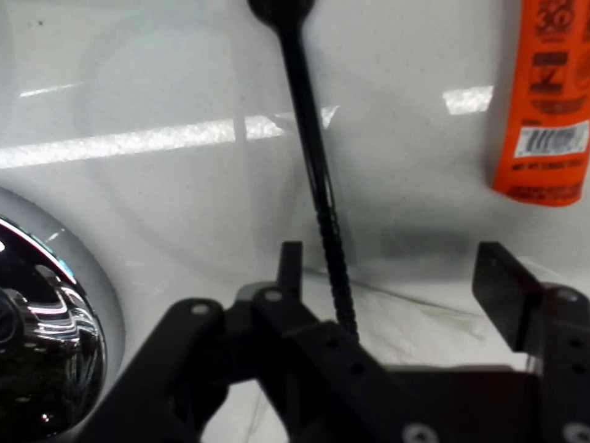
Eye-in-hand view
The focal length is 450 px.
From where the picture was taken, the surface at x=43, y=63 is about 0.160 m away.
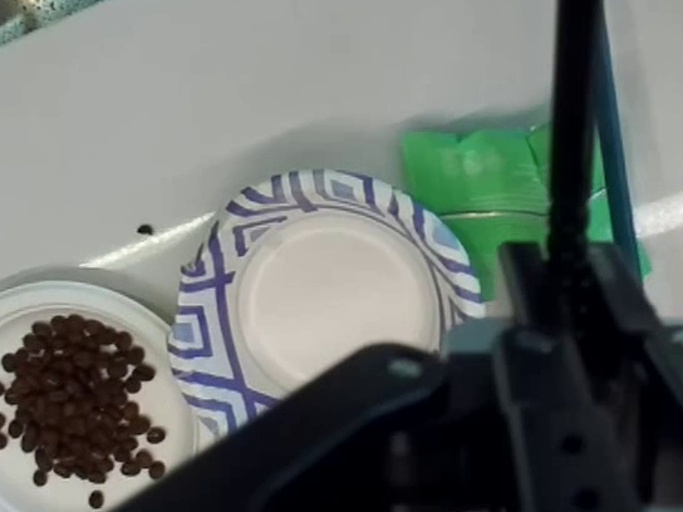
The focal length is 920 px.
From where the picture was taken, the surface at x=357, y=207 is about 0.420 m away.
